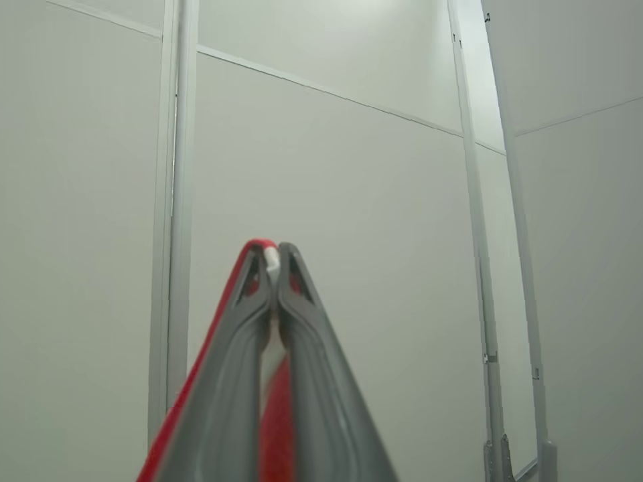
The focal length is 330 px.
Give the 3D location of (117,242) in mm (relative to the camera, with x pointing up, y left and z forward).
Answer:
(-2, 300, 449)

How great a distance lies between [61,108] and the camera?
0.41 meters

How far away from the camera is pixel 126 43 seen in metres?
0.47

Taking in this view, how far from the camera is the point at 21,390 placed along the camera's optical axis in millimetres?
369

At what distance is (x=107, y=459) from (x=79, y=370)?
0.13 metres

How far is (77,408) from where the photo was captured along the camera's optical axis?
0.40 m

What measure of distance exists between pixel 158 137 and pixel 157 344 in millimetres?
325

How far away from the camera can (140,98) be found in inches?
18.80

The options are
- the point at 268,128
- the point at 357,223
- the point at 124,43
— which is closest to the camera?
the point at 124,43

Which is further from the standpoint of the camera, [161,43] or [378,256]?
[378,256]

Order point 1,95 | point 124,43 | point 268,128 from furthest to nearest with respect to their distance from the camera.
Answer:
point 268,128 > point 124,43 > point 1,95

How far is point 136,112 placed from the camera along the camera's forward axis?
0.47 m

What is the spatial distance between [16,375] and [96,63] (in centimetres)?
45.2

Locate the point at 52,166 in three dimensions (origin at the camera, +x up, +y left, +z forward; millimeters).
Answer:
(104, 372, 404)

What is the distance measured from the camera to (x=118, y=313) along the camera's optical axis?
1.455 feet

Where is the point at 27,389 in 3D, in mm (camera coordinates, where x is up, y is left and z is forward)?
(-195, 379, 373)

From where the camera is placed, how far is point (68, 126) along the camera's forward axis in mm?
418

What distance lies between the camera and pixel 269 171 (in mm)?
603

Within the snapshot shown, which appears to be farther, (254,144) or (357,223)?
(357,223)

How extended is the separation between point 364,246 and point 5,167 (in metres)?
0.62

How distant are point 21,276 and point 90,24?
0.38m

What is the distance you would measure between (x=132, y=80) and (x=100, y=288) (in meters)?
0.33

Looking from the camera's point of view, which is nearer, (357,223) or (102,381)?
(102,381)
